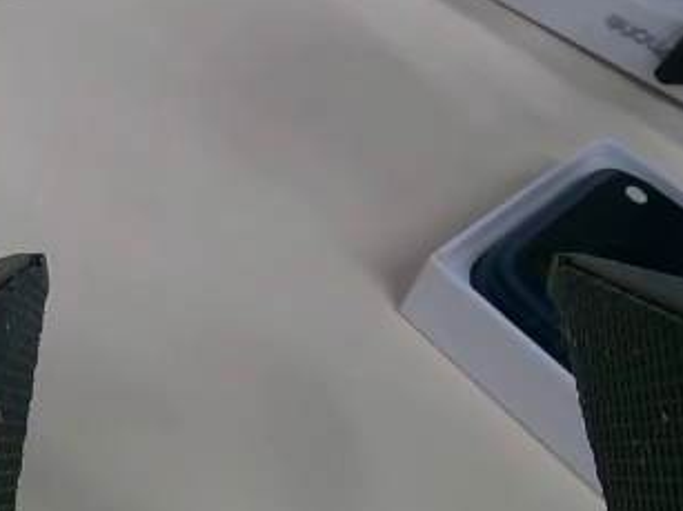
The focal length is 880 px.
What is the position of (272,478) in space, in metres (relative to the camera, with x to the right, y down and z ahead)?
(-0.013, 0.043, 0.169)

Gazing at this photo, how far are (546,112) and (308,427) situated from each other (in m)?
0.16

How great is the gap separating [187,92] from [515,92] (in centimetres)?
11.6

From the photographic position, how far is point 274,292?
0.668 ft

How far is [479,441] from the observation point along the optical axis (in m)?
0.20

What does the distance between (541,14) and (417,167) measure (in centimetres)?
11.1

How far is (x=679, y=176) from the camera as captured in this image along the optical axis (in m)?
0.29

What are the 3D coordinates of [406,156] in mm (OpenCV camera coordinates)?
(18, -29, 254)

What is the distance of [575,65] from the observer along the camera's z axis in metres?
0.32

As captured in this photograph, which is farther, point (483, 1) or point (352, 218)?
point (483, 1)

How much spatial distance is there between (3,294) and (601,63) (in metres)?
0.28

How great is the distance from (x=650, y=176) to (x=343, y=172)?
0.09 meters

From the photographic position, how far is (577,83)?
1.031 ft

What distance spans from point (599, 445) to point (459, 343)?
10.8cm

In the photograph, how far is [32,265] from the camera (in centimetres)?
9.7

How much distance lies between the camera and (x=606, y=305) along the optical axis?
9.6 centimetres

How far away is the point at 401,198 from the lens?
0.790 feet

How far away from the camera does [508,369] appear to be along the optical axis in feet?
0.66

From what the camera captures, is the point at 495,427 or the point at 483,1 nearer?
the point at 495,427

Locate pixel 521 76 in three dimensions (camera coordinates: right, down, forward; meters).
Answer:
(0.061, -0.062, 0.307)
